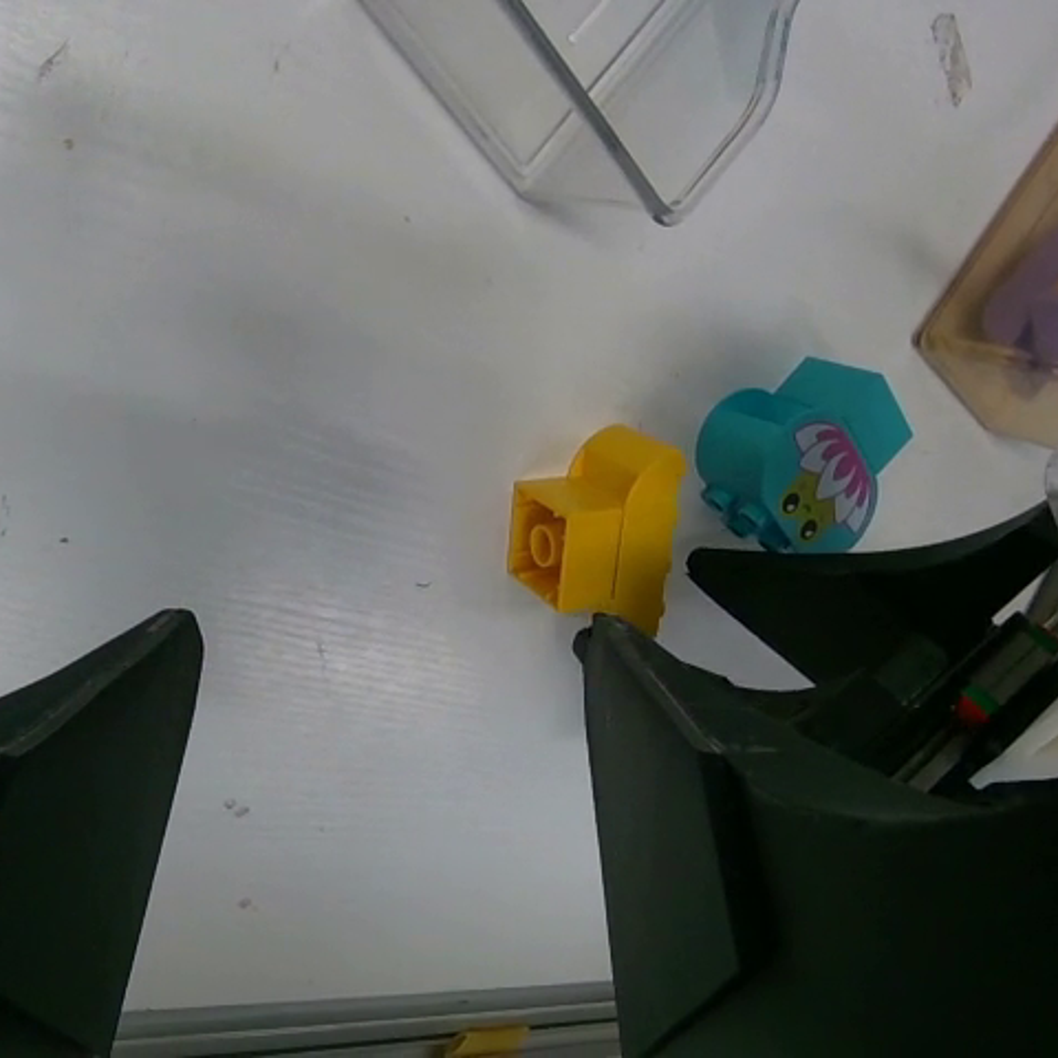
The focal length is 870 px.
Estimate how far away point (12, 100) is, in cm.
18.7
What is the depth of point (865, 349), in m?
0.313
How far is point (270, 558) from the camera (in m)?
0.250
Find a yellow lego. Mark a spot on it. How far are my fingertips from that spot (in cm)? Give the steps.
Where the fingertips would meet: pixel (372, 633), depth: about 14.9 cm
Yellow lego: pixel (591, 530), depth: about 25.3 cm
Ahead = object depth - fingertip depth = 25.3 - 14.9 = 10.4 cm
Right of the fingertips: about 6.0 cm
Down from the fingertips: about -1.9 cm
Straight-line distance = sqrt(ahead^2 + right^2 + down^2) = sqrt(10.4^2 + 6.0^2 + (-1.9)^2) = 12.2 cm
